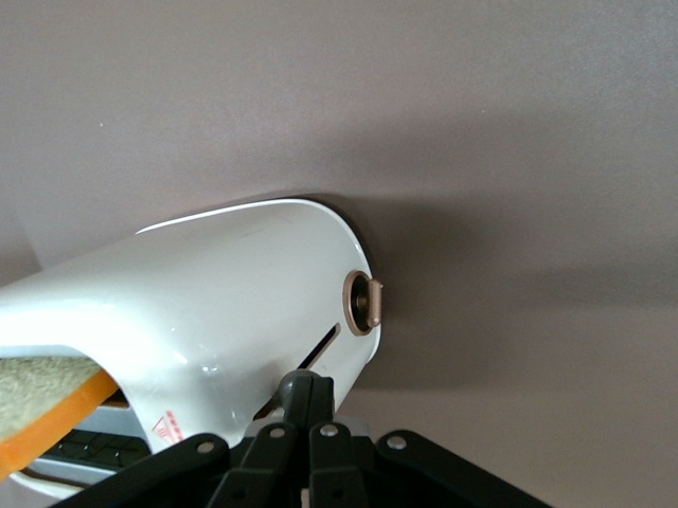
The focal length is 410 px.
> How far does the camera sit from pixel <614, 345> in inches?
9.4 in.
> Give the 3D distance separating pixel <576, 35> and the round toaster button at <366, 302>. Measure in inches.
7.0 in.
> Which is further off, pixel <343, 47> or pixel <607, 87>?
Pixel <343, 47>.
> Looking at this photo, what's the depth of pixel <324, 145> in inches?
10.5 in.
